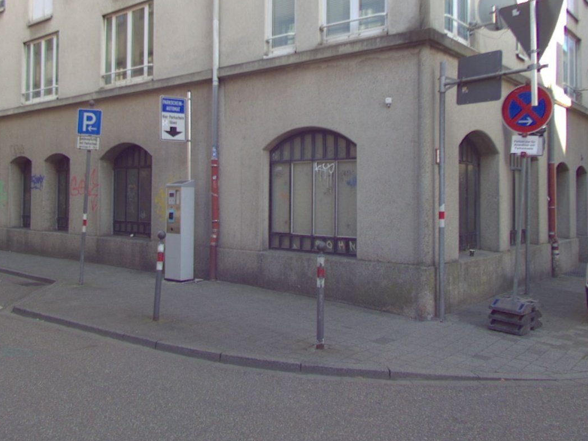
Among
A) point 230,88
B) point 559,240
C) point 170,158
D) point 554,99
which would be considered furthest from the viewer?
point 559,240

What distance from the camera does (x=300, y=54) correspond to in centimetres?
827

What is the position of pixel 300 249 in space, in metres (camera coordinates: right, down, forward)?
(0.09, 0.43, 8.89)

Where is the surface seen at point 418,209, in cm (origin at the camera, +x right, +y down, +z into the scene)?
(161, -15, 747)

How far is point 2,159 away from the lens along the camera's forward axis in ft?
45.6

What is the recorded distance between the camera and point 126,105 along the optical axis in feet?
35.6

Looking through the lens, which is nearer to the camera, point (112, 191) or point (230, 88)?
point (230, 88)

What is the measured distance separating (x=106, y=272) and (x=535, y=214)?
8429 mm

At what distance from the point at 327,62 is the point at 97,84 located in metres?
5.72

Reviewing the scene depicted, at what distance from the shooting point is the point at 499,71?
22.5ft

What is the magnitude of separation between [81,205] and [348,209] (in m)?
6.43

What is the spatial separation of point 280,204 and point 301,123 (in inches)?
53.6

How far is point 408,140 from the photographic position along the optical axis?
7482 millimetres

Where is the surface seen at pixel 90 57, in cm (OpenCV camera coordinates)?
(-440, -343, 1151)

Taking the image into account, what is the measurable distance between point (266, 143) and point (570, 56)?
832 cm

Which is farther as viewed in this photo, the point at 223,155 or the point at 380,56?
the point at 223,155

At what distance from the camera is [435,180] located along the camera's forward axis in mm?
7559

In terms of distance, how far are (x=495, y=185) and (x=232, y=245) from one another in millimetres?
4463

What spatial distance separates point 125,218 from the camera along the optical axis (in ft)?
42.3

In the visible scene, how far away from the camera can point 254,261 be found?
29.4 feet

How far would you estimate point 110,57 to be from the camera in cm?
1118

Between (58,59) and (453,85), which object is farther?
(58,59)

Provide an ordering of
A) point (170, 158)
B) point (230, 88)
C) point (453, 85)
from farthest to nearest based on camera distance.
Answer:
point (170, 158)
point (230, 88)
point (453, 85)
